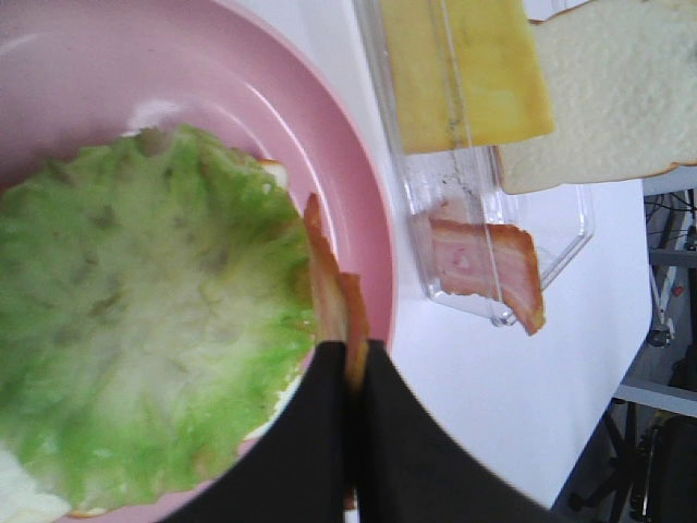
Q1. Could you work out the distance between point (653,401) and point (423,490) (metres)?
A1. 1.963 m

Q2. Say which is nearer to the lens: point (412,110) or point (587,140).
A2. point (412,110)

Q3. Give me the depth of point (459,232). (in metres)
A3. 0.278 m

